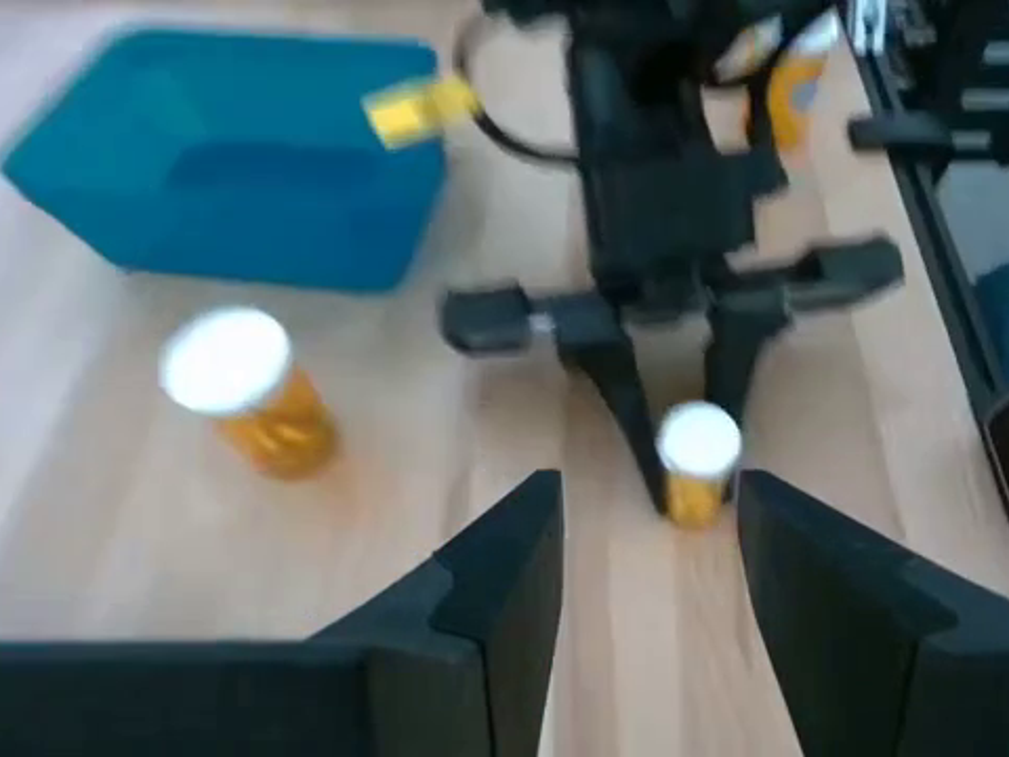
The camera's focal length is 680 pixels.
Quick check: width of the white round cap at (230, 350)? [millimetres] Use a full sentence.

The breadth of the white round cap at (230, 350) is about 48 mm.

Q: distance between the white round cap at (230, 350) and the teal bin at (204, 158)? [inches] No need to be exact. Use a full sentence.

The Euclidean distance from the white round cap at (230, 350) to the teal bin at (204, 158) measures 9 in.

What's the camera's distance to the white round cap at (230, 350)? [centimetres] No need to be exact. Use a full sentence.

The white round cap at (230, 350) lies at roughly 25 cm from the camera.

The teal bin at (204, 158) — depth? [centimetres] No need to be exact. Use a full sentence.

Measured from the camera, the teal bin at (204, 158) is 41 cm away.

